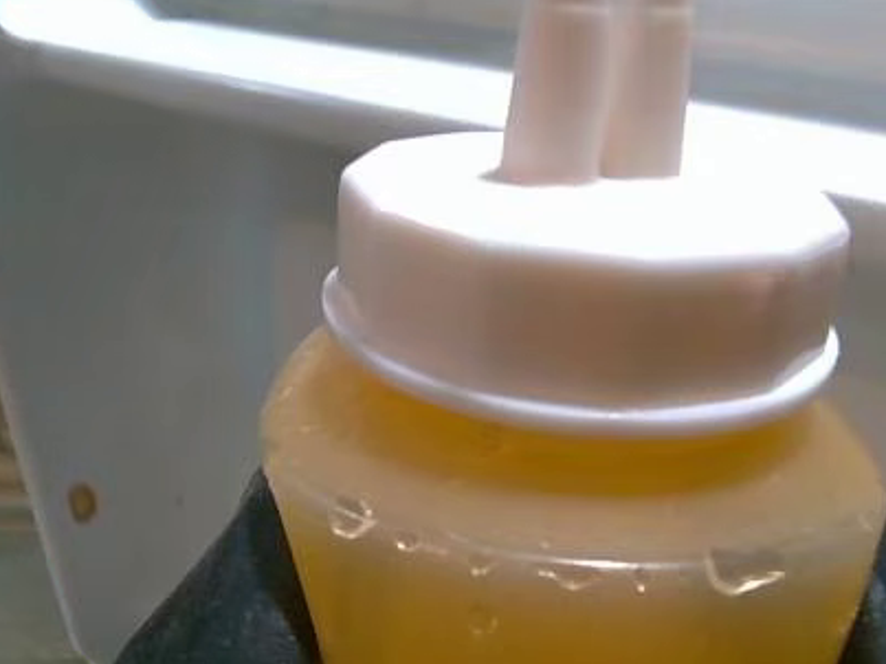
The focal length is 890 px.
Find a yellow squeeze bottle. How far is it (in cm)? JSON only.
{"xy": [515, 443], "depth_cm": 5.9}
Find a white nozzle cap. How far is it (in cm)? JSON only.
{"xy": [524, 289], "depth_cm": 5.5}
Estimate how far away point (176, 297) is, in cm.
27.4
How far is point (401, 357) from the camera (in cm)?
6.1
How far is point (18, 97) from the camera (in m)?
0.219
